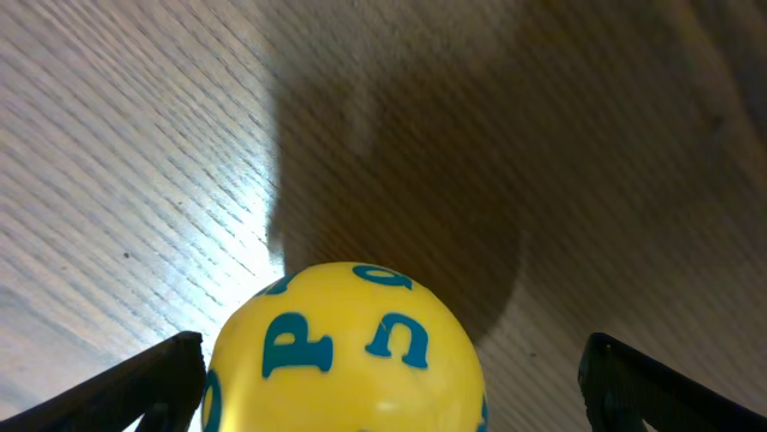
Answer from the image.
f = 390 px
(1) Tell the distance of the fingers tips to the yellow ball at (344, 355).
Solution: About 2.6 cm from the yellow ball at (344, 355).
